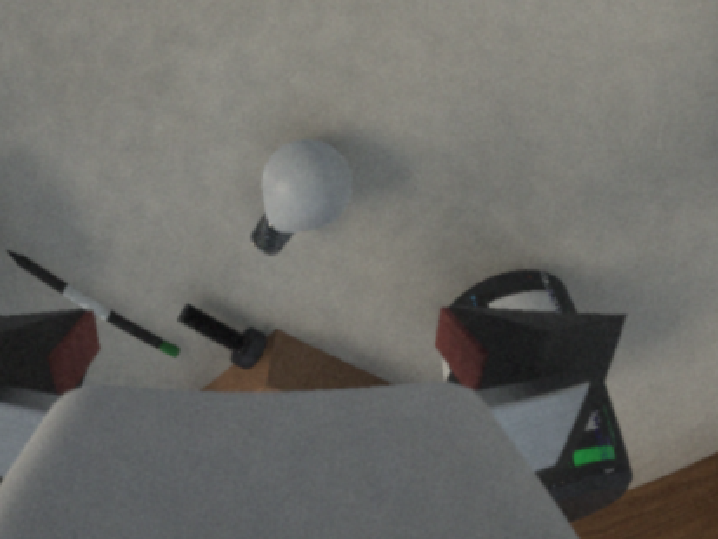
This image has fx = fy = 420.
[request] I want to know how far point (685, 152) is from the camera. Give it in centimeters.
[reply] Approximately 15.3 cm
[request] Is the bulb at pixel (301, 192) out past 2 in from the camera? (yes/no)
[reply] Yes
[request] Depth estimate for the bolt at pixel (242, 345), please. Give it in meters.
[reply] Approximately 0.212 m
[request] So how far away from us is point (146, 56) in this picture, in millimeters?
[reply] Approximately 122 mm
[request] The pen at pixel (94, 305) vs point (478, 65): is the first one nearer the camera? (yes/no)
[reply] No
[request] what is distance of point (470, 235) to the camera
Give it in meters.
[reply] Approximately 0.182 m
